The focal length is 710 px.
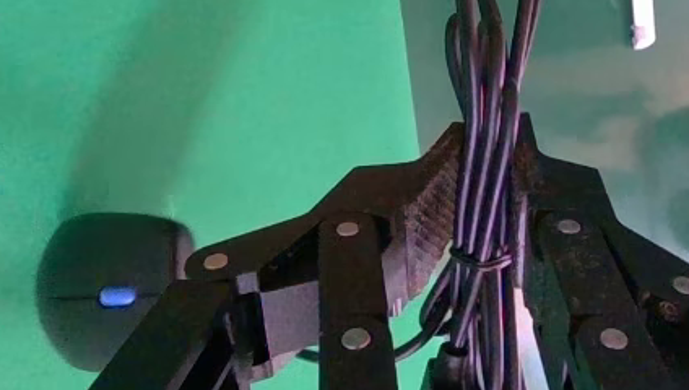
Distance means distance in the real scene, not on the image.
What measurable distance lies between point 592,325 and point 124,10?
298 mm

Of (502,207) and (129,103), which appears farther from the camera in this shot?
(129,103)

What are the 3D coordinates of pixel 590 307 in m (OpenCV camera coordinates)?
(0.032, 0.015, 0.091)

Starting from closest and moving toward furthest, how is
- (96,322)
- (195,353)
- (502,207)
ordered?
(195,353) < (502,207) < (96,322)

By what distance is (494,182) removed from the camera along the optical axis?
0.142 m

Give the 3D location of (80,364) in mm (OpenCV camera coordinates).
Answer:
(-115, 74, 340)

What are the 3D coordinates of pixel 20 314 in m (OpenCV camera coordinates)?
(-0.139, 0.050, 0.333)

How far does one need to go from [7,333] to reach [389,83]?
0.224m

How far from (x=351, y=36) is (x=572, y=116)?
19.5cm

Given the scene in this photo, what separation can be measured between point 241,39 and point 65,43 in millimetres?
81

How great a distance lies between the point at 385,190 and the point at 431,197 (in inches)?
0.40

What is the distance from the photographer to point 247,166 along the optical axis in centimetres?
37.5

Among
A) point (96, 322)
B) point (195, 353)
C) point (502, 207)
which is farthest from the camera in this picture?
point (96, 322)

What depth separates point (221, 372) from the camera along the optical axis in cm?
10.2

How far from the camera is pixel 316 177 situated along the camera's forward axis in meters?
0.396

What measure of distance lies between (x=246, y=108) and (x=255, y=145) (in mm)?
20

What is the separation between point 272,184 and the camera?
383 millimetres

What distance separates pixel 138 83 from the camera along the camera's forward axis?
34.2 centimetres

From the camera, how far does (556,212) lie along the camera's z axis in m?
0.114

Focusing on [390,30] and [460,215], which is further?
[390,30]

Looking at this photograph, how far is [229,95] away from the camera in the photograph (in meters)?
0.365

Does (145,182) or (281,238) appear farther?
(145,182)

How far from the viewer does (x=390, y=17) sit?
40.5cm
